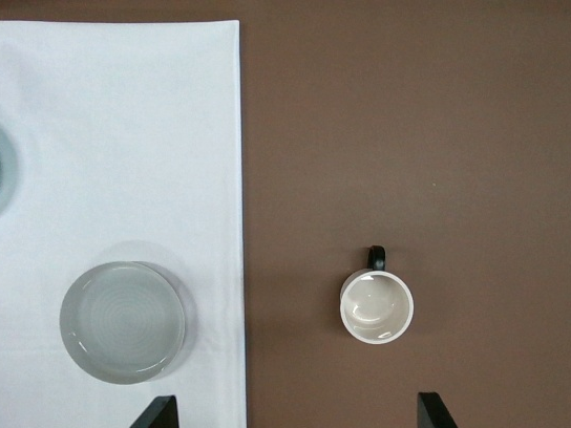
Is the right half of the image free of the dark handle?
no
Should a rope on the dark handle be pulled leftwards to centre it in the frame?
yes
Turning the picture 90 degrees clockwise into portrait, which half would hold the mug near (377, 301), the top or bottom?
bottom
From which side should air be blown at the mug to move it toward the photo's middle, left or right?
right
